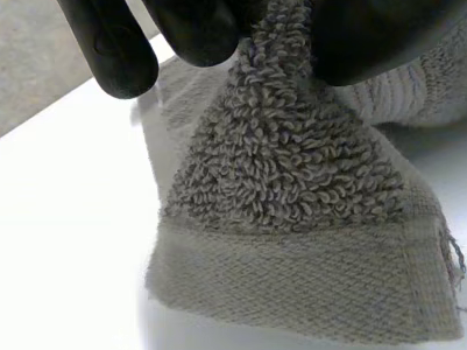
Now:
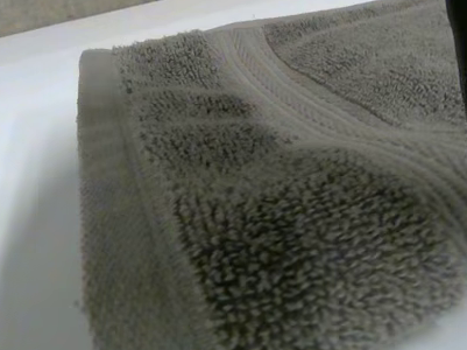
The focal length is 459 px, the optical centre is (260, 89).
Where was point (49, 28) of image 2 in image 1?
[41, 113]
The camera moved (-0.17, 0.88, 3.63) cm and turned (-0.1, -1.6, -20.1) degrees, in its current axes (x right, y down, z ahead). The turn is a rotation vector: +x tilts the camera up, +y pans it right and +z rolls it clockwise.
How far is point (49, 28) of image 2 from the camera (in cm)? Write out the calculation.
Match in image 1: (41, 113)
Lens distortion: small
Corrected for the turn = (41, 113) rotated by (0.1, 1.6, 20.1) degrees = (61, 38)
Parallax in x = 61 − 49 = 12 px
Pixels from centre = 61 − 260 = -199 px
Depth = (focal length × move right − pixels from centre × move ahead) / parallax = (459 × (-0.17) − (-199) × 3.63) / 12 = (-78.03 − (-722.37)) / 12 = 644.34 / 12 = 53.7 cm
